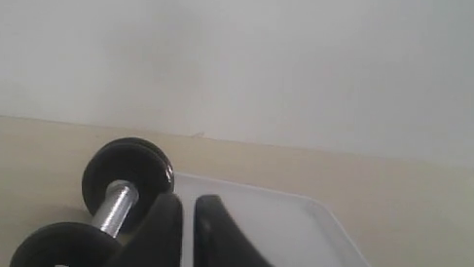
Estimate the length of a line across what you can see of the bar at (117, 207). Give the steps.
Actual size ≈ 2.6 cm
Edges: (104, 199), (128, 214)
Apparent size = sqrt((128 - 104)^2 + (214 - 199)^2) = 28 px
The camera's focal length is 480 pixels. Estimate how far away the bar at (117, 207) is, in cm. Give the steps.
Distance = focal length * actual size / apparent size = 480 * 2.6 / 28 = 44.6 cm
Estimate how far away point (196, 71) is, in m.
0.733
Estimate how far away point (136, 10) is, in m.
0.660
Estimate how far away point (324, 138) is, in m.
0.877
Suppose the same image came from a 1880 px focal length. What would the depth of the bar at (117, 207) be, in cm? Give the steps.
Distance = focal length * actual size / apparent size = 1880 * 2.6 / 28 = 174.6 cm
